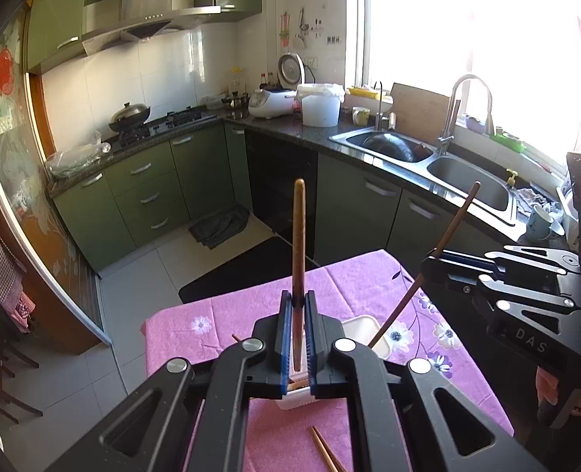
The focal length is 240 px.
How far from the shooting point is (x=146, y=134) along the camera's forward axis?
1309 mm

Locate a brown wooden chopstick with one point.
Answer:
[299,234]

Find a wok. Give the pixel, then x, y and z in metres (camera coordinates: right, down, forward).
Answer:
(130, 114), at (-1.026, -0.778, 1.150)

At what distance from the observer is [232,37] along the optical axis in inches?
61.93

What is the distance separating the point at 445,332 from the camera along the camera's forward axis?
387mm

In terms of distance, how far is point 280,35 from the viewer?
4.451ft

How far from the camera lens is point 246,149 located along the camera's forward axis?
4.654 ft

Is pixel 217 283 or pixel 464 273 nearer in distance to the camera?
pixel 464 273

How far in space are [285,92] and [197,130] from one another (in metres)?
0.62

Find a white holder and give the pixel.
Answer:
(297, 398)

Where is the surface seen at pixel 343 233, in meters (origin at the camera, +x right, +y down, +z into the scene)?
(0.245, -0.010, 1.098)

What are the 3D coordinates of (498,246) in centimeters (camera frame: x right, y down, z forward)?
(61.5, 2.8, 51.5)

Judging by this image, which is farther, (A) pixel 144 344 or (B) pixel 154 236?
(B) pixel 154 236

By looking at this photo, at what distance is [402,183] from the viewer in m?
0.72

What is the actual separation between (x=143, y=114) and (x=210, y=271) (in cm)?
116.6

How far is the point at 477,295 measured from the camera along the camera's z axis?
106mm

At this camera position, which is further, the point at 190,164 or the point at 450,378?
the point at 190,164

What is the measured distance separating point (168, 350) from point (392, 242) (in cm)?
82.8

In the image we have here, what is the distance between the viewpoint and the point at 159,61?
1327 millimetres

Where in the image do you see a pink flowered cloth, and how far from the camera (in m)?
(236,308), 0.463 m

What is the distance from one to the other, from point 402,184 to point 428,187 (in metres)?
0.09

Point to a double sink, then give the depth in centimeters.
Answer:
[428, 155], 90.3 centimeters
